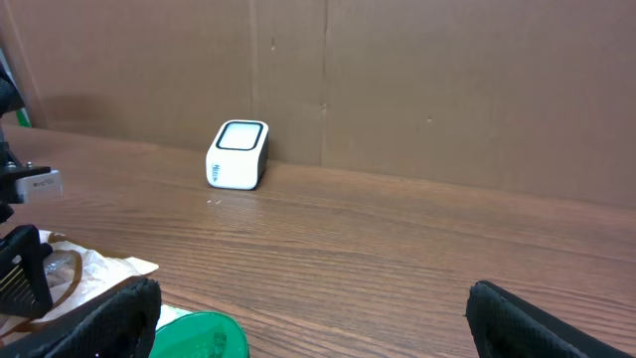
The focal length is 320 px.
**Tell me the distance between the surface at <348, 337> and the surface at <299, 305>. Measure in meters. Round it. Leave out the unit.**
0.06

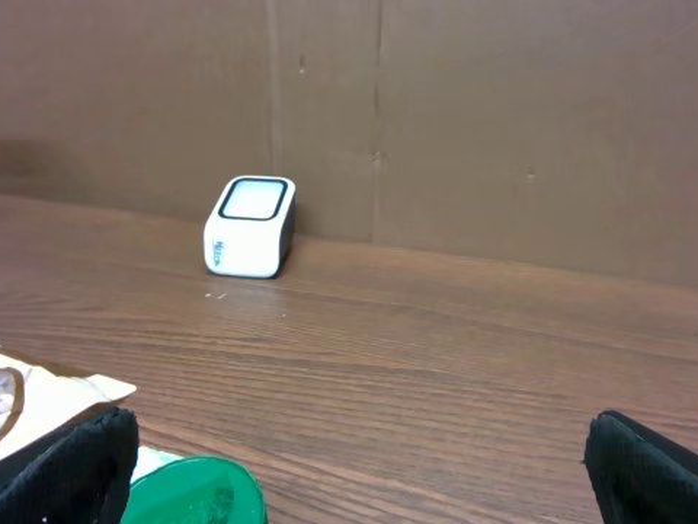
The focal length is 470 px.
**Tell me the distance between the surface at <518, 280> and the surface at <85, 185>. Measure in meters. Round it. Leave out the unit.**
0.69

